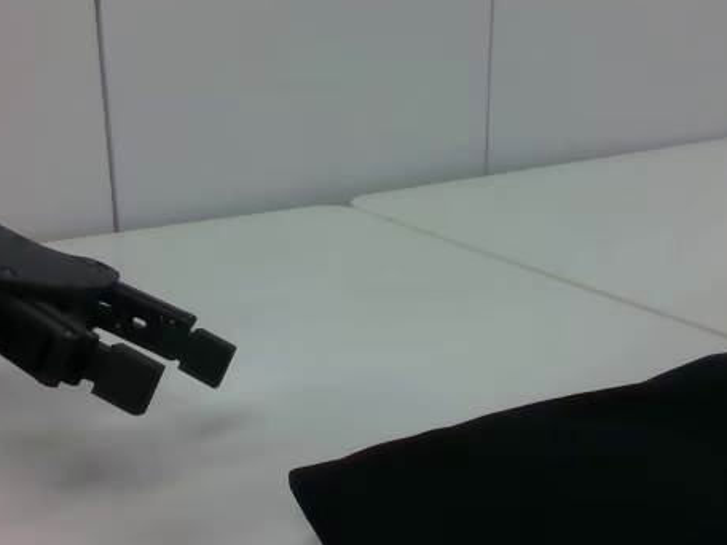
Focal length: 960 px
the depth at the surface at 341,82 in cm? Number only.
87.1
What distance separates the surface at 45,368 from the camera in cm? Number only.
36.0
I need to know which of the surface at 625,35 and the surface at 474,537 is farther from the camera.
surface at 625,35
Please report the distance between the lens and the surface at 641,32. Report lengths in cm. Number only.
104.4
